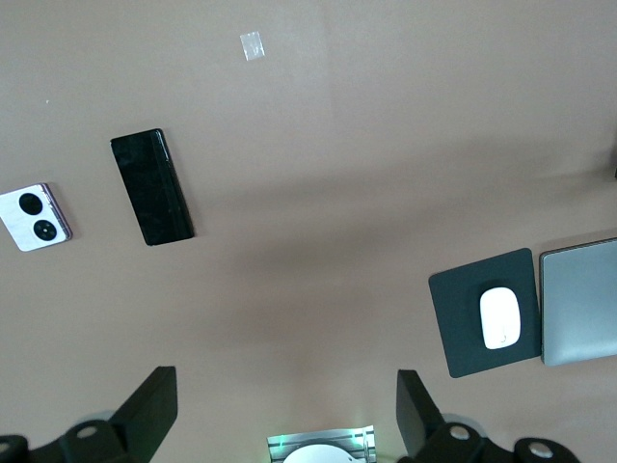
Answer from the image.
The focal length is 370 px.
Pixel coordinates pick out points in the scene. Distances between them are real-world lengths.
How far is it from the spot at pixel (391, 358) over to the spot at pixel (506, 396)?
About 22.7 cm.
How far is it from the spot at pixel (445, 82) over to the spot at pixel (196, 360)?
About 56.5 cm.
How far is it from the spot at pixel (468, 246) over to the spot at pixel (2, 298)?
About 72.1 cm.
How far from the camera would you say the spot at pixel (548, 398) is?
About 65.8 cm.
